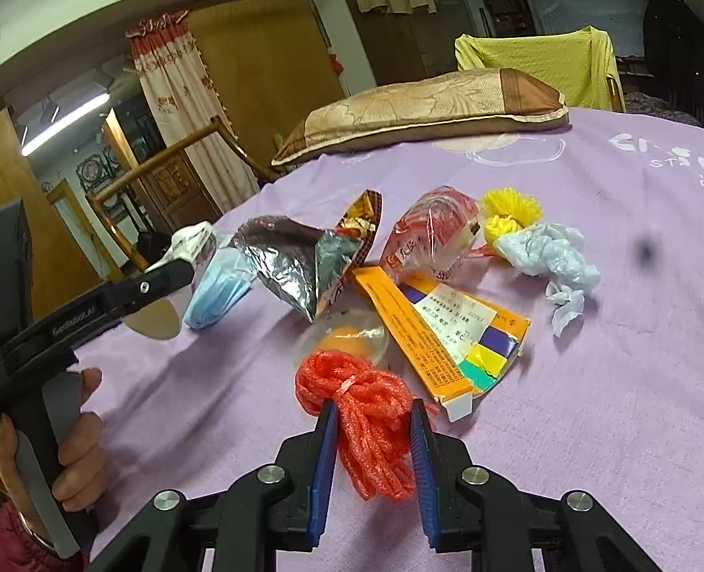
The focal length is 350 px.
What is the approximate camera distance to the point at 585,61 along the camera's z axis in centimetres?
78.3

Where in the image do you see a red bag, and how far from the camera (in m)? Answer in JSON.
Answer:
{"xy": [435, 237], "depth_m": 0.209}

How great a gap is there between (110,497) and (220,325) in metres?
0.187

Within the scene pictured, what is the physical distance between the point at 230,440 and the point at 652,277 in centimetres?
30.5

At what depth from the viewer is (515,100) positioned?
0.479 m

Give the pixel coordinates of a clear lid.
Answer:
[342, 339]

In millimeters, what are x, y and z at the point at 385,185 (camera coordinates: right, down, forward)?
(42, -134, 447)

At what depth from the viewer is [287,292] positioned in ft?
0.713

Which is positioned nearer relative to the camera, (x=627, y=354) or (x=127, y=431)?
(x=627, y=354)

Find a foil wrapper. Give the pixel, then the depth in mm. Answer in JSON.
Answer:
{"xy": [300, 265], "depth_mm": 221}

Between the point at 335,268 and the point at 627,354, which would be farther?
the point at 335,268

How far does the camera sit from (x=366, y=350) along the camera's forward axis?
185mm

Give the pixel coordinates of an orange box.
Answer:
[441,333]

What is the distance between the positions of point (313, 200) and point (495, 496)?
0.477 meters

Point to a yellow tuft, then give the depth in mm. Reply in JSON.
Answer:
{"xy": [511, 209], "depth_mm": 220}

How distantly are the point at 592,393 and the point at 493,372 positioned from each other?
5.5 cm

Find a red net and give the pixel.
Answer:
[368,412]

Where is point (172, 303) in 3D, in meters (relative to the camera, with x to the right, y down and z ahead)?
(-0.118, 0.009, 0.206)

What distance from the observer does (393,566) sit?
0.359 ft

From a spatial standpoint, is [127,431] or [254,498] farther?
[127,431]

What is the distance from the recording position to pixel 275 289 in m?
0.222

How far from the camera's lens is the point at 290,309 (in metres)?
0.289

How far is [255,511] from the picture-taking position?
0.197 ft
